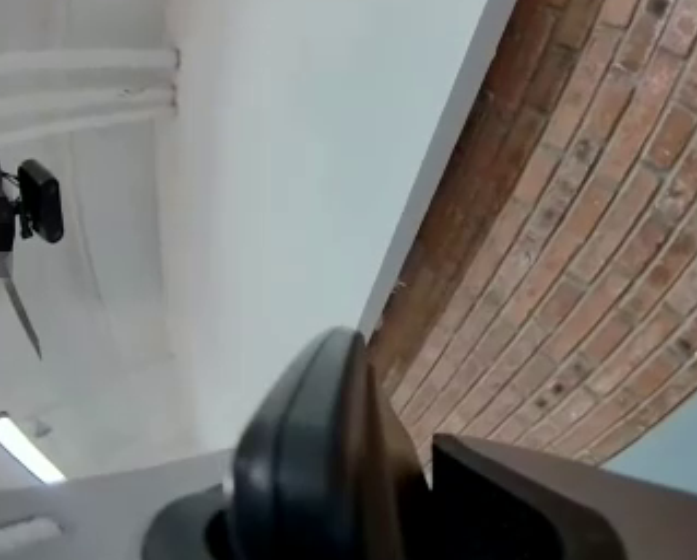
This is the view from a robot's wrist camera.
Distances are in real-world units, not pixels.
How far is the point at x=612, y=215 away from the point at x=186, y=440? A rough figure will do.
About 449 centimeters.
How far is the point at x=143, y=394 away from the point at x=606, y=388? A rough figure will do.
About 341 centimeters.
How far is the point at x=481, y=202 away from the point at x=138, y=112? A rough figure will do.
About 148 centimeters.
